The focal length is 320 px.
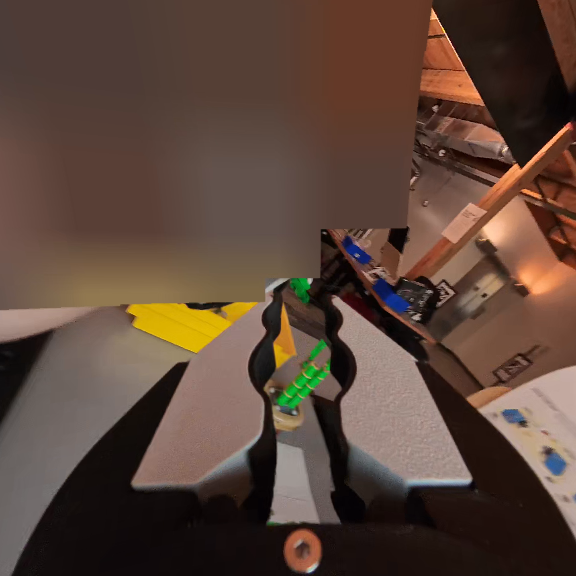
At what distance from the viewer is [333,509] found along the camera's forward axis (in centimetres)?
49.8

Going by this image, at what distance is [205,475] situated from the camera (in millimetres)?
62

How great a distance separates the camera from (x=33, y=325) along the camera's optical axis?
345mm

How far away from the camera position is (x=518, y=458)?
6.1cm

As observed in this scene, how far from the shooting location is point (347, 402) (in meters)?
0.077

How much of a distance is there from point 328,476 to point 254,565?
1.989 feet

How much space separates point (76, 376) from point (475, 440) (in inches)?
18.91

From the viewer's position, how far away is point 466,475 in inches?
2.30

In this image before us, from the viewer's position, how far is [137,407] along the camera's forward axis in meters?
0.080

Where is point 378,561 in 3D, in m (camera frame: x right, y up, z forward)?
(0.014, -0.042, 0.043)

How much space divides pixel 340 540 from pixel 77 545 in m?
0.044

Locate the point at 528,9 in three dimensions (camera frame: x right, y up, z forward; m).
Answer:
(1.795, 2.023, 2.555)

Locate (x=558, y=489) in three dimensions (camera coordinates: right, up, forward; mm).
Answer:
(353, -264, 368)

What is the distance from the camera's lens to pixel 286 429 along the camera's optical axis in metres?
0.532

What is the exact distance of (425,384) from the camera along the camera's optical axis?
8.1cm

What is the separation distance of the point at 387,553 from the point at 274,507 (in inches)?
18.78
